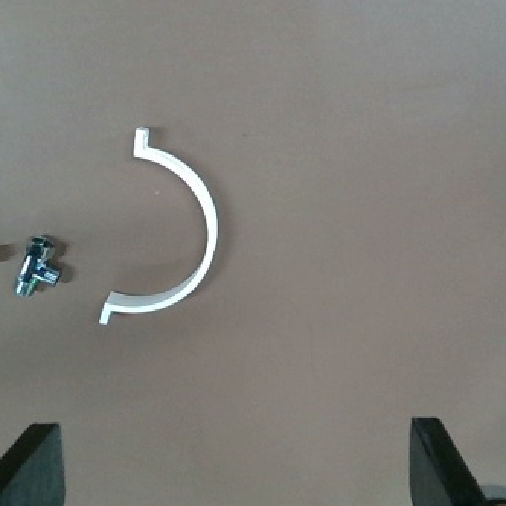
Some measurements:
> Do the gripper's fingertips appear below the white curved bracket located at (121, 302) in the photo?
Yes.
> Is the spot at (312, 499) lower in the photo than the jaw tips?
Yes.
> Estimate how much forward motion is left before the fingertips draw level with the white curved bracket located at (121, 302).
Ignoring sideways offset, the white curved bracket located at (121, 302) is ahead of the fingertips along the tool axis by 0.403 m.
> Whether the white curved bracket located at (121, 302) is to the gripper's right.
No.
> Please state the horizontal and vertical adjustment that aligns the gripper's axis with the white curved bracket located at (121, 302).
To line the gripper up with the white curved bracket located at (121, 302) in its own frame, it should move 0.140 m to the left and 0.062 m down.
